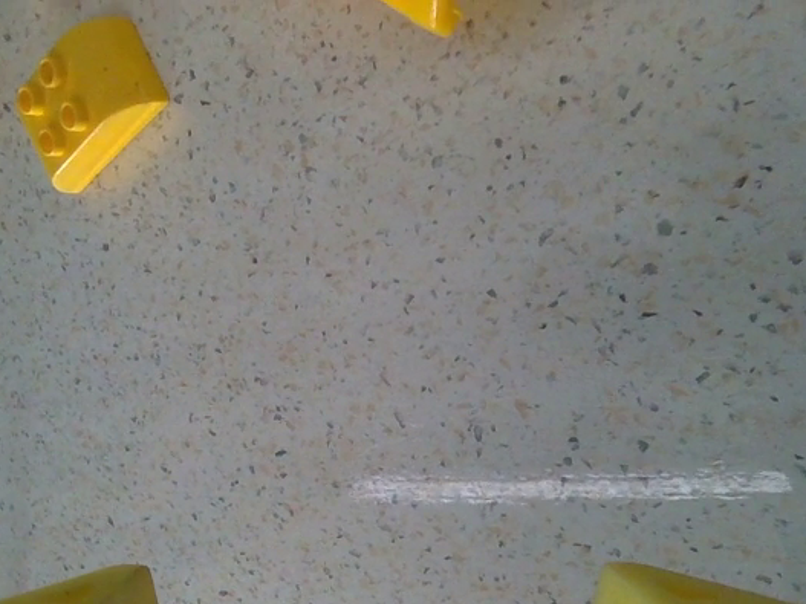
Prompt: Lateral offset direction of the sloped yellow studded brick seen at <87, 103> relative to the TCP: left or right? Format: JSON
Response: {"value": "left"}

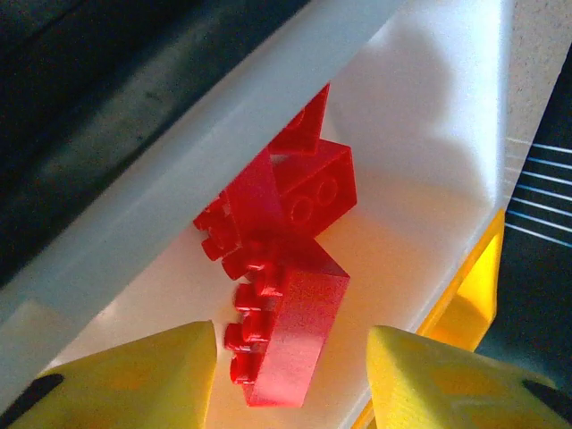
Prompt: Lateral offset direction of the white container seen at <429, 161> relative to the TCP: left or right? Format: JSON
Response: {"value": "right"}

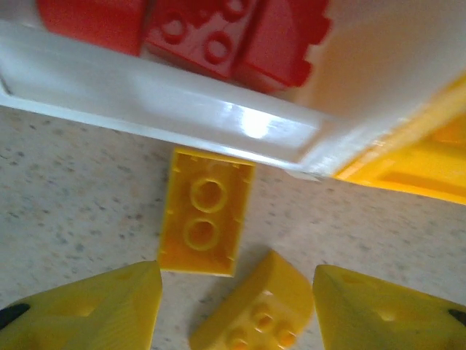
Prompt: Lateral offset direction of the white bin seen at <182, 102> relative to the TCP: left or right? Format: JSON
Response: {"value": "left"}

